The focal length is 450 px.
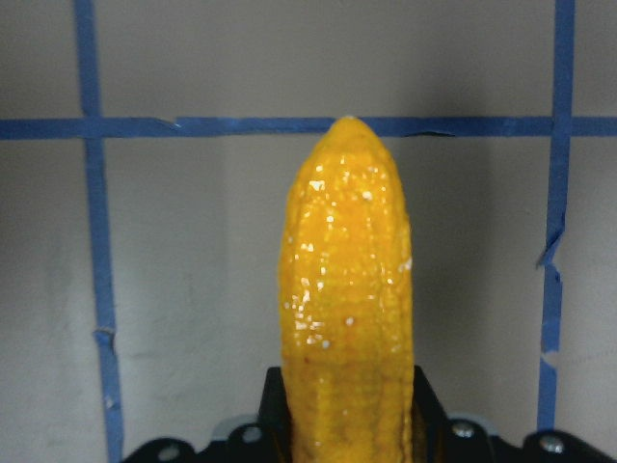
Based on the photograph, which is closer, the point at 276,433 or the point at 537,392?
the point at 276,433

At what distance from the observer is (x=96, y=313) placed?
0.232 metres

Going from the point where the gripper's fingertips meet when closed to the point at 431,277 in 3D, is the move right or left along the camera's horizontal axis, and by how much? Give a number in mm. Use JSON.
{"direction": "right", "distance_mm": 50}

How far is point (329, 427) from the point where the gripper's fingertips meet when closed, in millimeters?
26

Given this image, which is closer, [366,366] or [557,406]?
[366,366]

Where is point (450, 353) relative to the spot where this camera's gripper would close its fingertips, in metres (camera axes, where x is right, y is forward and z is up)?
(0.062, 0.078, -0.007)

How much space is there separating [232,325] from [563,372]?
181 mm

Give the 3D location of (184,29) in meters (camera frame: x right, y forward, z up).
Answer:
(-0.063, 0.215, 0.096)

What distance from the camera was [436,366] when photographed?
0.239m

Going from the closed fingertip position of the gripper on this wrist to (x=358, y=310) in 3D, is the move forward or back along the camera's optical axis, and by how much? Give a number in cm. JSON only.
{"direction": "back", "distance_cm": 2.4}

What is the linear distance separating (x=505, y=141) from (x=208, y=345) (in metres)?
0.186

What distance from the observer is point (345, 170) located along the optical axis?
0.455 feet

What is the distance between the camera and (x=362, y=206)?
138 mm

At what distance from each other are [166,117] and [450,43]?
0.145 m

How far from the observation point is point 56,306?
0.231 m

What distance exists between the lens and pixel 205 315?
0.234 m

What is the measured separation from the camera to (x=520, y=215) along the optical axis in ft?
0.754

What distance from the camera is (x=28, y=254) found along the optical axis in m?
0.228

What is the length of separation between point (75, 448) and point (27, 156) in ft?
0.517

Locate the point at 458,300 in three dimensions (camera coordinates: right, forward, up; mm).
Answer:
(76, 234, -38)

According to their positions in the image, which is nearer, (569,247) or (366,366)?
(366,366)

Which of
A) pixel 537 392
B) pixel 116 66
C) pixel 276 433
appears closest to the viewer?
pixel 276 433

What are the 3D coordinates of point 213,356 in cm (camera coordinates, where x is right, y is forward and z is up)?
(-5.4, 23.6, -6.8)

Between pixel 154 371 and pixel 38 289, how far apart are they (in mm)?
74

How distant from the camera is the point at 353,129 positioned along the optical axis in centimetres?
14.5

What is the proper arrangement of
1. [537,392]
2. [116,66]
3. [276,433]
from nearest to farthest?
1. [276,433]
2. [116,66]
3. [537,392]

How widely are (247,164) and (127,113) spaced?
64 millimetres
